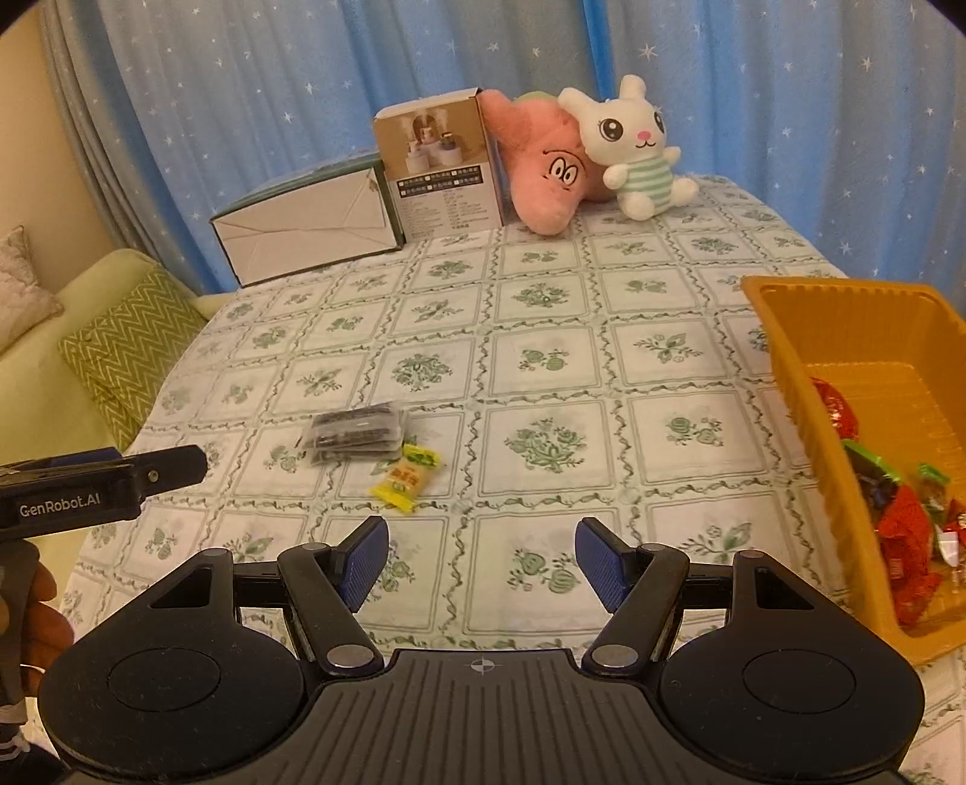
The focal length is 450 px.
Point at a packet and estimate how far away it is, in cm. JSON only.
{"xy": [410, 473], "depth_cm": 28.6}
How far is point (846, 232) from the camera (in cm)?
58.8
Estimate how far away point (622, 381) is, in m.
0.319
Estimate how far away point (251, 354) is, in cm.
45.5
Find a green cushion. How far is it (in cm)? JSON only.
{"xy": [122, 355], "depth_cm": 90.8}
